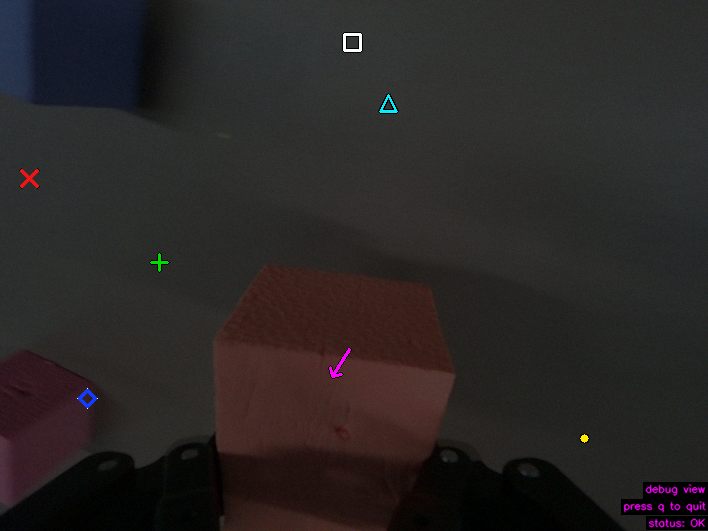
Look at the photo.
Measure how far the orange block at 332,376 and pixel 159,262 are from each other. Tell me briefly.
Roughly 18.4cm in a straight line.

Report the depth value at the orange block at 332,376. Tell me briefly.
Around 10.5cm.

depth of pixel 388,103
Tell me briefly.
Around 19.0cm.

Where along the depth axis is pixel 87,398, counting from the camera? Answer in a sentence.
It's roughly 29.8cm from the lens.

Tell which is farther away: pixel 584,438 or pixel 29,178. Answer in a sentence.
That's pixel 29,178.

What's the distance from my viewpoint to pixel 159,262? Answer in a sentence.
The depth is 25.0cm.

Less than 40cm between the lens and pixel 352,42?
Yes

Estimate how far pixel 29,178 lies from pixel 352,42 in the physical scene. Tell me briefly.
Best guess: 21.0cm.

